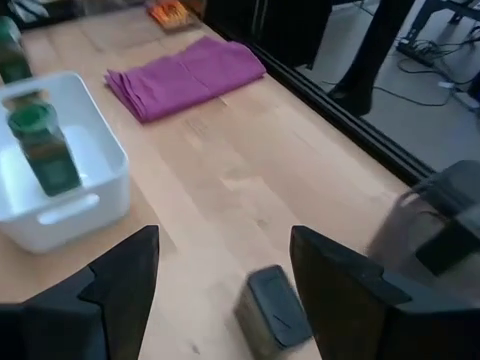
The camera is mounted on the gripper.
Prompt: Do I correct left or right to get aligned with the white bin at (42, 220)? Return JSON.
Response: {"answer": "left"}

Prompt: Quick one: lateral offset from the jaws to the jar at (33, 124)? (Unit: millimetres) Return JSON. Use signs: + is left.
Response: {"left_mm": 160}

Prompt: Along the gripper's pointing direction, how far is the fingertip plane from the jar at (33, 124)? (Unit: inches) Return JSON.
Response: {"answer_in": 8.1}

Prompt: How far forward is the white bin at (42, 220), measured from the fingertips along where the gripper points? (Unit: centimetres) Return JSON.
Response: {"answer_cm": 17.1}

